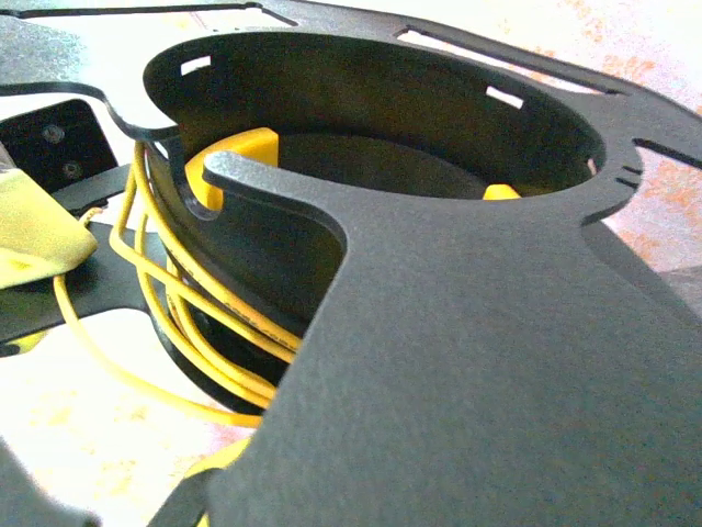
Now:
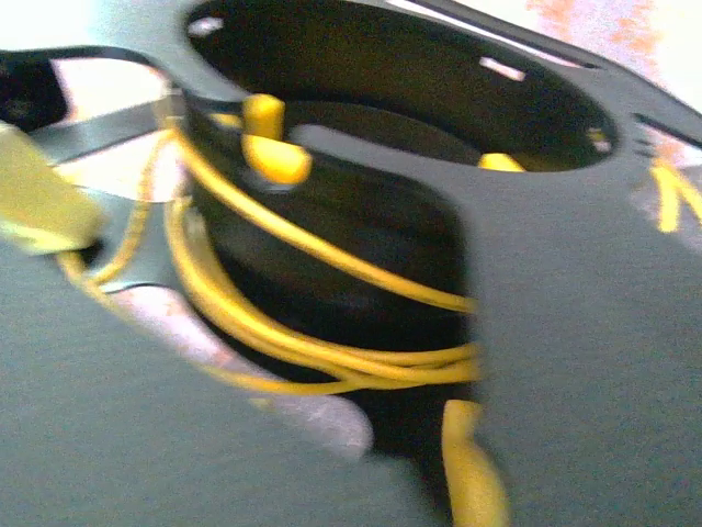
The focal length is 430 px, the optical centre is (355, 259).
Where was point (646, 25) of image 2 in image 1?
out of view
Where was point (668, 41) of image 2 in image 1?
out of view
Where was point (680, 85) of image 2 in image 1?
out of view
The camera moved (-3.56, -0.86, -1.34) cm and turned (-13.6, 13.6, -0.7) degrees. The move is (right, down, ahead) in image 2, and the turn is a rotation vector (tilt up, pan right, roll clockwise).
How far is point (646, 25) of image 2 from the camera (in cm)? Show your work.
Same point in image 1: out of view, so can't triangulate
Depth ≈ 41.5 cm
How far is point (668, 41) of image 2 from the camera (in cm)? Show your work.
Same point in image 1: out of view, so can't triangulate
Depth ≈ 41.3 cm
